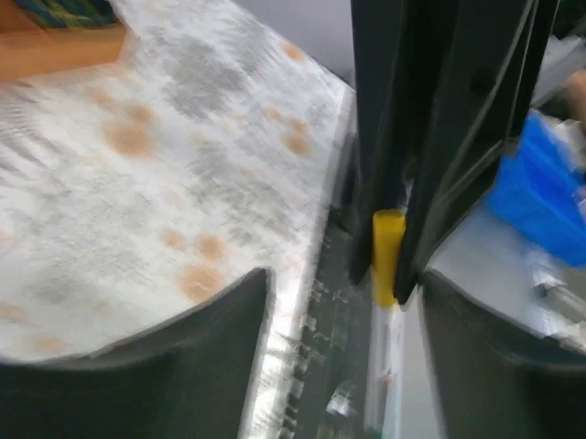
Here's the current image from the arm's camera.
Q: Test item: indicate whether the wooden tray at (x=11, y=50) is located left or right of the gripper.
A: left
Q: How far in front of the tool tip does the wooden tray sit along the approach axis, ignoring sideways offset? [cm]
A: 24.9 centimeters
